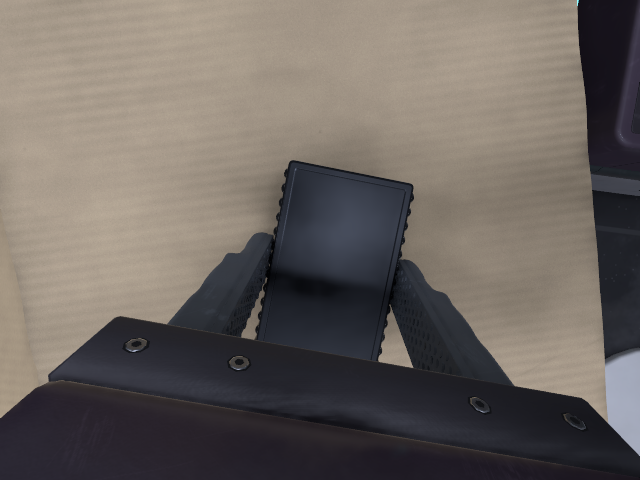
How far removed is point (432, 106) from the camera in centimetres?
22.9

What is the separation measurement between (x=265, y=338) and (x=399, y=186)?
107 mm

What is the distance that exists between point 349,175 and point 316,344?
9.1 centimetres

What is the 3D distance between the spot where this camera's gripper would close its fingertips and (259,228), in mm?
72

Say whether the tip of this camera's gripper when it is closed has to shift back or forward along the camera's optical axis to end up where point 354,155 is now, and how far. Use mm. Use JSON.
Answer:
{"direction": "forward", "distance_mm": 45}

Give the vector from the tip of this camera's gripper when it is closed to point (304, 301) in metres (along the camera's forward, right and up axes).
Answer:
(-0.014, -0.015, -0.018)

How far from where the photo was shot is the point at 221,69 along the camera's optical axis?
8.81 inches

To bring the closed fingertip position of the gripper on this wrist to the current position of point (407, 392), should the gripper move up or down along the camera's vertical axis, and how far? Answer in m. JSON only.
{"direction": "down", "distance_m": 0.017}

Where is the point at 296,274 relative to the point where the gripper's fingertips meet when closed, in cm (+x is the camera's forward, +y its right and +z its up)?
(-1.5, -1.9, -0.3)

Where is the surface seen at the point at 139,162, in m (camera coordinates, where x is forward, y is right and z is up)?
(0.226, -0.126, 0.054)

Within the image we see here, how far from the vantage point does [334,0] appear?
224 mm

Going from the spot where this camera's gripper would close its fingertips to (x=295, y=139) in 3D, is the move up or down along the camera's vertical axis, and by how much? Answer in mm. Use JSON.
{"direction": "up", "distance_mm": 86}

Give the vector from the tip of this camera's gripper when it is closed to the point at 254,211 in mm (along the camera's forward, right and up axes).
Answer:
(45, -53, 35)

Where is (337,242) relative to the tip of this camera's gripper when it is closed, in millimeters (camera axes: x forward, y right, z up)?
(-15, 2, 13)

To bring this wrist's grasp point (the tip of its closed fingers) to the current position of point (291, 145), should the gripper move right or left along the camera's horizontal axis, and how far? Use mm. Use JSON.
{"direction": "left", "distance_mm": 27}

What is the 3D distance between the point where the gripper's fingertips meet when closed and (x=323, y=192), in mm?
43

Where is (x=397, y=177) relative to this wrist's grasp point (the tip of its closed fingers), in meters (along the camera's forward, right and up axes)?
(0.048, 0.049, 0.060)

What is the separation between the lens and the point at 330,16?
8.86 inches

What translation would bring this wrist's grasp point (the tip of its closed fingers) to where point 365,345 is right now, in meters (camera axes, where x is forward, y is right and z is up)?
(-0.011, 0.018, -0.042)

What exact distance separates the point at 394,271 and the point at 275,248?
0.210 feet
